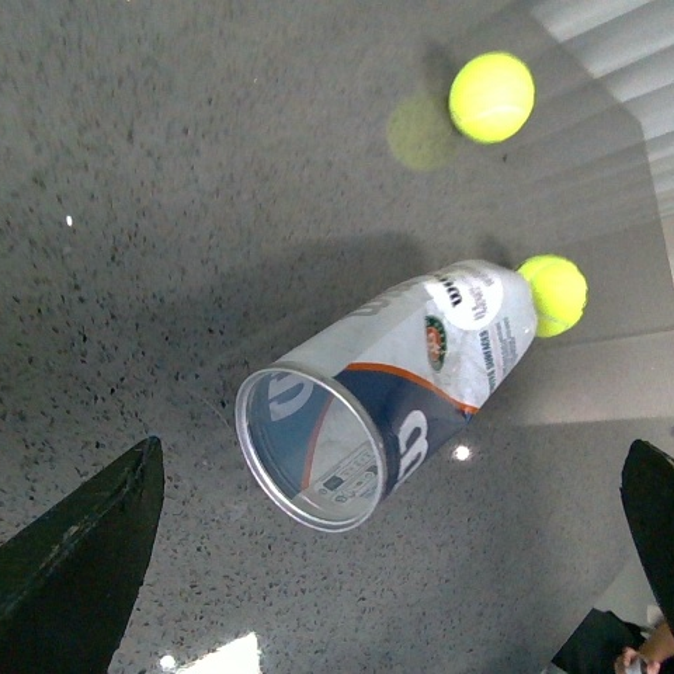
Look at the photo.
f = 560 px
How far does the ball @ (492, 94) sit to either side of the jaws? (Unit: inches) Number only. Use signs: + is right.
+4.3
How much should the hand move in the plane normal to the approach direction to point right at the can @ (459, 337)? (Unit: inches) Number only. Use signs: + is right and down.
+2.1, +2.6
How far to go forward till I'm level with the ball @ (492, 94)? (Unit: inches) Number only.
15.1
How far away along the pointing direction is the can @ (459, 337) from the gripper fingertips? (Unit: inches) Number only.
6.5
